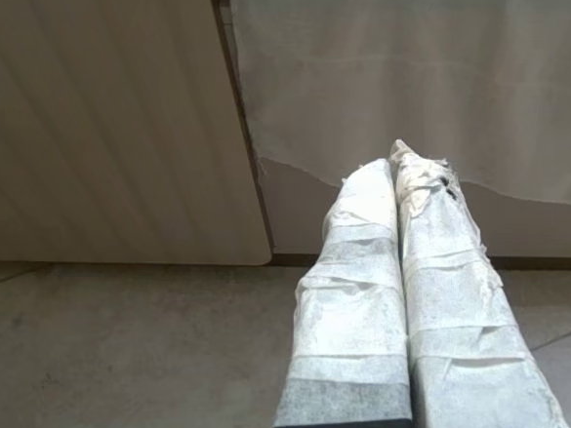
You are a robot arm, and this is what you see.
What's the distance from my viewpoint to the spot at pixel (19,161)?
591 mm
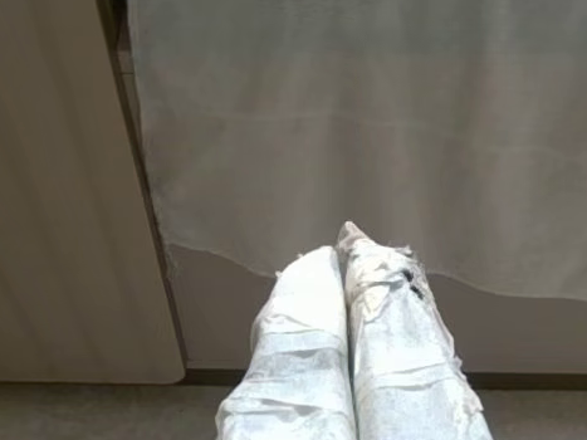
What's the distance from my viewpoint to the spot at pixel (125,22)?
432 mm
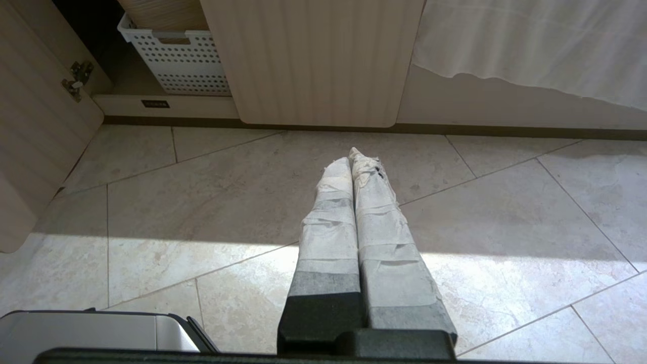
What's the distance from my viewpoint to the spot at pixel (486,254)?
705 mm
